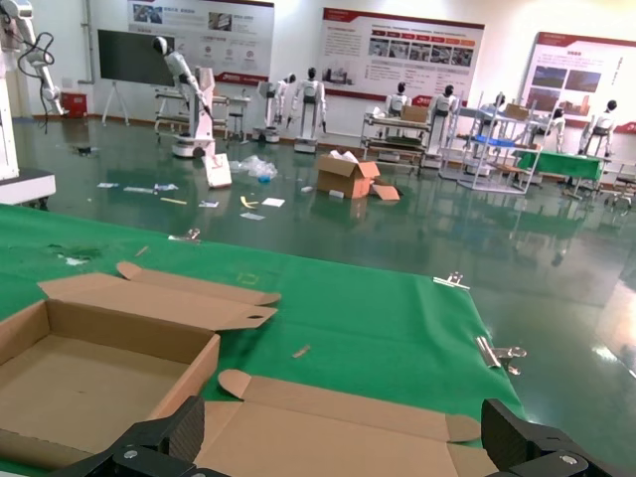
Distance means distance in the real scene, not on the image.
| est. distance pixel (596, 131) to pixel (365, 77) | 3.92 m |
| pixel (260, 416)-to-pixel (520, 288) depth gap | 2.39 m |
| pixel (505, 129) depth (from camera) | 6.21 m |
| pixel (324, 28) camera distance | 6.89 m |
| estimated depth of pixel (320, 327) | 0.62 m |
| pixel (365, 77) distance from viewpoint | 7.02 m |
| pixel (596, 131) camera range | 6.19 m |
